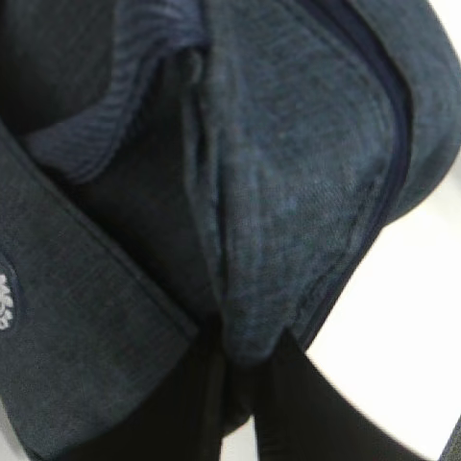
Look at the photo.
The lunch bag at 311,144 is located 56mm from the end effector's fingertips.
